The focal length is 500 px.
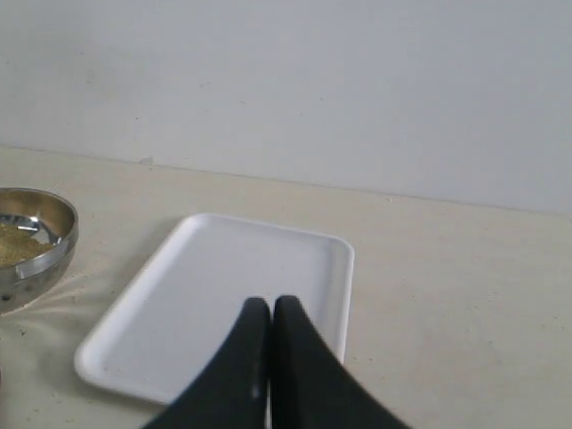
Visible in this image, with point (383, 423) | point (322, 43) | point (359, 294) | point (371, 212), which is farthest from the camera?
point (371, 212)

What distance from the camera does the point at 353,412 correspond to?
7.2 cm

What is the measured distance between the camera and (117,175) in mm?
665

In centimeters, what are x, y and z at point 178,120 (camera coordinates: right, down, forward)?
(-14.7, -12.9, 67.3)

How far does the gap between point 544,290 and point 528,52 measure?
0.270 metres

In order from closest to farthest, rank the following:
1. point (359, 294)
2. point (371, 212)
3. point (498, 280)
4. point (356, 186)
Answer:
point (359, 294), point (498, 280), point (371, 212), point (356, 186)

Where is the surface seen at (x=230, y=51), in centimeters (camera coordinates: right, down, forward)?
(-7.0, -20.5, 61.9)

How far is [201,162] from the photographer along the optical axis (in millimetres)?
701

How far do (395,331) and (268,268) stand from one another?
0.139 meters

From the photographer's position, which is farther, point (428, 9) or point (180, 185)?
point (180, 185)

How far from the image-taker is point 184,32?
0.613 m

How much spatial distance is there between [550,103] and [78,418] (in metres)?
0.597

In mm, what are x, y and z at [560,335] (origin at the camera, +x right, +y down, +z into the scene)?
(251, 111, 468)

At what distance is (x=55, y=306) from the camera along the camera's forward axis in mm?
429

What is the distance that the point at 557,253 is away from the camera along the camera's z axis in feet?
1.979

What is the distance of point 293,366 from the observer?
0.282ft

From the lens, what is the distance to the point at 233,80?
0.637 meters

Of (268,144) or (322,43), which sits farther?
(268,144)

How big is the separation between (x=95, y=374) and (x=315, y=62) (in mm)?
430

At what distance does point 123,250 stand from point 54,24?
12.78 inches

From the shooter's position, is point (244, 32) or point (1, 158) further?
point (1, 158)

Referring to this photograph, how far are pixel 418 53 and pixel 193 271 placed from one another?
36.6 centimetres

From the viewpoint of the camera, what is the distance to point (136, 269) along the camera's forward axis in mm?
487
